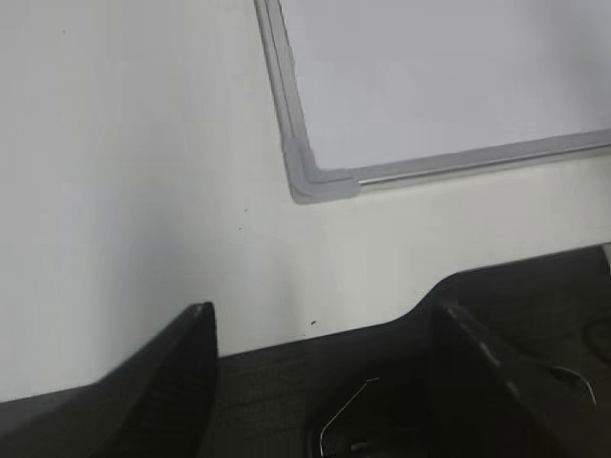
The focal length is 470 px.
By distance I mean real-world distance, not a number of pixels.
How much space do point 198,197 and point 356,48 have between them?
0.172 meters

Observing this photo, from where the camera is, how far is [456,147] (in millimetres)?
352

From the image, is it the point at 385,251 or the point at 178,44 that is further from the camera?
the point at 178,44

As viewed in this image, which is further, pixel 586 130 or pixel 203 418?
pixel 586 130

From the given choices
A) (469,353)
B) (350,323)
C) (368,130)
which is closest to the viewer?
(469,353)

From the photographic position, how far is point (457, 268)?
331 millimetres

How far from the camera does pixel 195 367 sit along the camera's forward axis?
0.334 ft

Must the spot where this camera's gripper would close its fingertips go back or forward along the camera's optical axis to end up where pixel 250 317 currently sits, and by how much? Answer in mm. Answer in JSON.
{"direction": "forward", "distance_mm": 196}

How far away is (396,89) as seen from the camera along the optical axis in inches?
14.42

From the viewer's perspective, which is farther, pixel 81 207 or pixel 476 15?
pixel 476 15

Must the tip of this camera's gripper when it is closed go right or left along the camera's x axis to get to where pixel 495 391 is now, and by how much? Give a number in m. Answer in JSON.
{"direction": "right", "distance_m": 0.030}

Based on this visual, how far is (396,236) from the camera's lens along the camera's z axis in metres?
0.336

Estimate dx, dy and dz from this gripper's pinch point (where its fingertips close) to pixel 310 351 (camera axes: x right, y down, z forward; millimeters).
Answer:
(1, 63, 202)

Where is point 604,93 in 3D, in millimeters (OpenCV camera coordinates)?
(234, -94, 370)

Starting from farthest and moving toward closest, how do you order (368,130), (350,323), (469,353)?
(368,130) > (350,323) > (469,353)

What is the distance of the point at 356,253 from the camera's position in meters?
0.332

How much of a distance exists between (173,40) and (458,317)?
0.346 m

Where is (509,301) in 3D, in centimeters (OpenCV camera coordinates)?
(14.6, 6.3, 34.0)

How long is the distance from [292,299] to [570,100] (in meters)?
0.263

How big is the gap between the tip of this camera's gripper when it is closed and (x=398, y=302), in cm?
21.3

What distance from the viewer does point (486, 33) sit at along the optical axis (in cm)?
38.3

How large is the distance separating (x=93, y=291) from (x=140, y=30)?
8.24 inches

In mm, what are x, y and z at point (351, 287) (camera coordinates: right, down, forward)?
(32, 51, 324)

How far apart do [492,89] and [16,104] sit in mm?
364

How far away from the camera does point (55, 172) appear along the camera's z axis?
343mm

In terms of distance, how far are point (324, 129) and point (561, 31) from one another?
21.4 centimetres

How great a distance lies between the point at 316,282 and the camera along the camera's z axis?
0.325m
